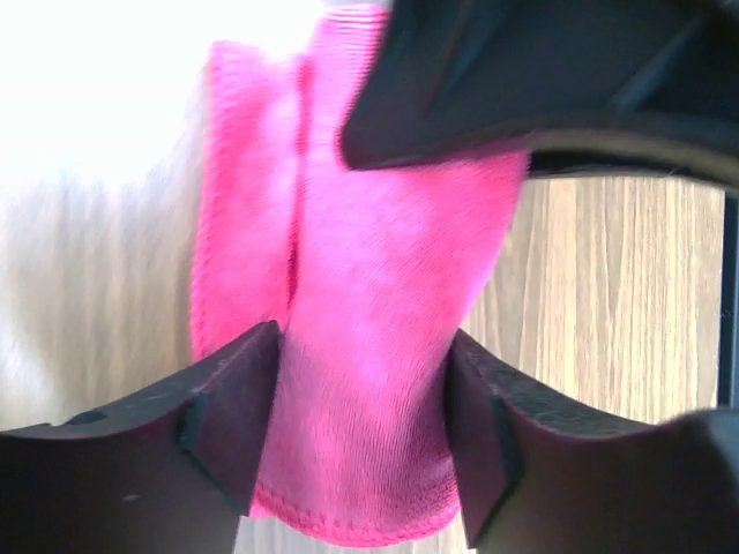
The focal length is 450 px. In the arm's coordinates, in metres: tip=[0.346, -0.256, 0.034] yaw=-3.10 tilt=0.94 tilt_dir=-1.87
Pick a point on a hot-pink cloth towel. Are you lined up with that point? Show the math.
Hot-pink cloth towel: pixel (371, 264)
Where the gripper would land if lowered straight down: (355, 332)
Gap right in the picture ≈ -0.005 m (measured parallel to the ground, though from here the point appears right of the landing spot)
Gap up in the picture ≈ 0.022 m
Picture right, in the arm's axes = (cos(yaw), sin(yaw)) = (cos(-3.10), sin(-3.10)) = (-0.999, -0.042)
Picture up, in the arm's axes = (-sin(yaw), cos(yaw)) = (0.042, -0.999)
Move = gap right · picture right + gap up · picture up = -0.005 · (-0.999, -0.042) + 0.022 · (0.042, -0.999) = (0.006, -0.022) m
New position = tip + move = (0.346, -0.256) + (0.006, -0.022) = (0.352, -0.278) m
Distance to move = √(0.006² + (-0.022)²) = 0.023 m
Lined up (within 0.02 m)? 0.023 ≥ 0.02, so no
